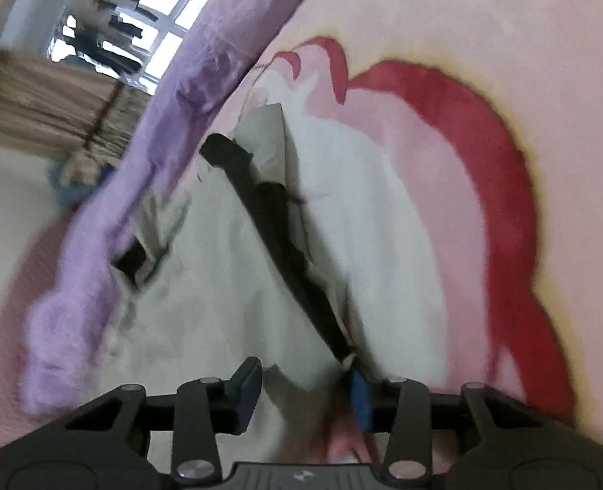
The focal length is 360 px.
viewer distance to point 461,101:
14.9 cm
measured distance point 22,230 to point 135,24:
218.8 cm
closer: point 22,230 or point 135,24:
Point 22,230
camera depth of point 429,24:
18.7 cm
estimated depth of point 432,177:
15.1 cm
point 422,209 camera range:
14.9 cm
